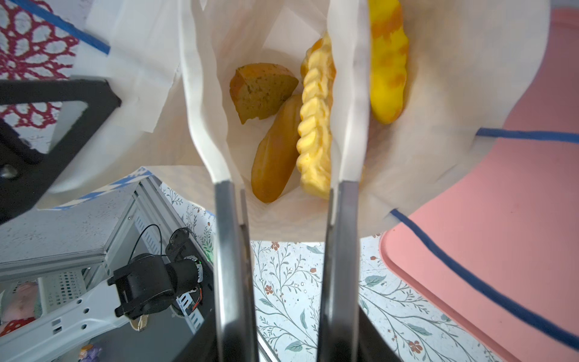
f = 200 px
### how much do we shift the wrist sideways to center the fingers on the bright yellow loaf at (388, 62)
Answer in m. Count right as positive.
+0.089

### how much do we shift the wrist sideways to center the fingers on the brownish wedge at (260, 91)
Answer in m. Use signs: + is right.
-0.024

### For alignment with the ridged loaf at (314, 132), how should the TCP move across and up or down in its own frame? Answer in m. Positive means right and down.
+0.024, -0.043

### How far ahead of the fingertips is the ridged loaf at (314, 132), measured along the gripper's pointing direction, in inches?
3.9

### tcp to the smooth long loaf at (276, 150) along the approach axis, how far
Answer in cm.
12.8

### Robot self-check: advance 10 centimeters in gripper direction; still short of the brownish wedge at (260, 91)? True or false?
True.

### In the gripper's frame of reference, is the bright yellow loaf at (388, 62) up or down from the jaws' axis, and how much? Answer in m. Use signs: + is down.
-0.091

